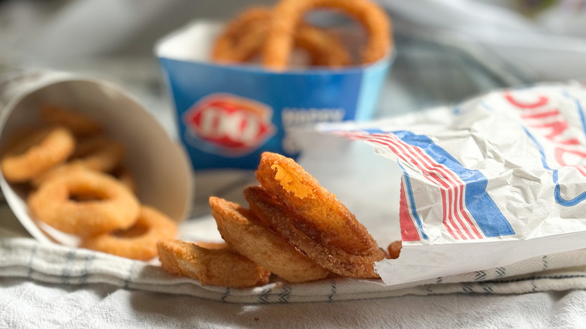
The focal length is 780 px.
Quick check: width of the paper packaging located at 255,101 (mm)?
Something like 116 millimetres.
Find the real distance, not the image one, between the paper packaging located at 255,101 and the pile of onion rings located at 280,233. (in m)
Approximately 0.139 metres.
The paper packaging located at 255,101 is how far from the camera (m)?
Around 0.443 metres.
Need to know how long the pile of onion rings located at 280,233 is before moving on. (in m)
It's 0.098 metres long.
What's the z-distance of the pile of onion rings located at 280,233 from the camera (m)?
Roughly 0.321 metres.
